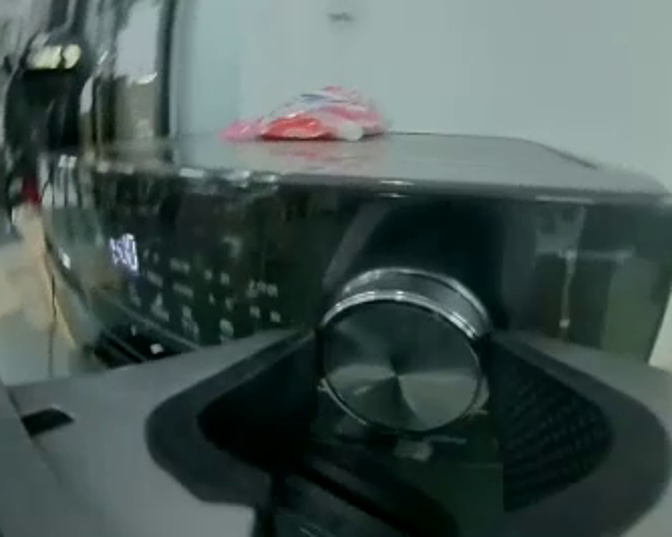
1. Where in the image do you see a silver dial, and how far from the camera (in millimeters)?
x=403, y=352, 95 mm
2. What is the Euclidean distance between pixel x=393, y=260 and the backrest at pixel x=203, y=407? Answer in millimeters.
I'd need a view that shows the backrest, and this one doesn't.
